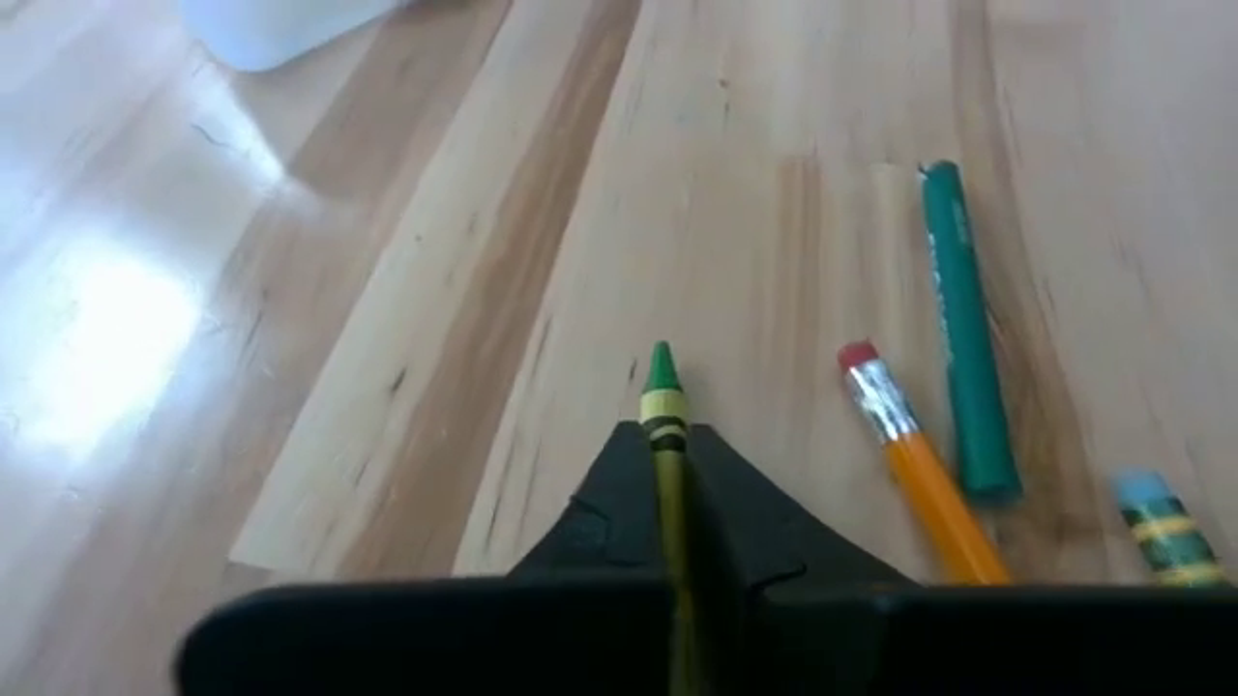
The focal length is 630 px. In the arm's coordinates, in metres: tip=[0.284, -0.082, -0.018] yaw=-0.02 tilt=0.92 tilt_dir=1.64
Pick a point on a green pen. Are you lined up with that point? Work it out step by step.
Green pen: pixel (966, 329)
Where the gripper would land if it went straight down: (680, 461)
Offset right in the picture ~ 0.046 m
Offset up in the picture ~ 0.013 m
Picture right, in the arm's axes = (cos(yaw), sin(yaw)) = (cos(-0.02), sin(-0.02)) = (1.000, -0.020)
Picture up, in the arm's axes = (-sin(yaw), cos(yaw)) = (0.020, 1.000)
Move = offset right * picture right + offset up * picture up = 0.046 * (1.000, -0.020) + 0.013 * (0.020, 1.000) = (0.046, 0.012) m
Goal = tip + move = (0.284, -0.082) + (0.046, 0.012) = (0.330, -0.070) m
Distance to move = sqrt(0.046**2 + 0.012**2) = 0.048 m
Lined up (within 0.02 m)? 0.048 >= 0.02, so no
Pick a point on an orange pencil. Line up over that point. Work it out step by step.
Orange pencil: pixel (913, 464)
Where the gripper would land if it went straight down: (680, 461)
Offset right in the picture ~ 0.033 m
Offset up in the picture ~ -0.007 m
Picture right, in the arm's axes = (cos(yaw), sin(yaw)) = (cos(-0.02), sin(-0.02)) = (1.000, -0.020)
Picture up, in the arm's axes = (-sin(yaw), cos(yaw)) = (0.020, 1.000)
Move = offset right * picture right + offset up * picture up = 0.033 * (1.000, -0.020) + (-0.007) * (0.020, 1.000) = (0.033, -0.008) m
Goal = tip + move = (0.284, -0.082) + (0.033, -0.008) = (0.317, -0.090) m
Distance to move = sqrt(0.033**2 + (-0.008)**2) = 0.034 m
Lined up to begin with (within 0.02 m)? 0.034 >= 0.02, so no
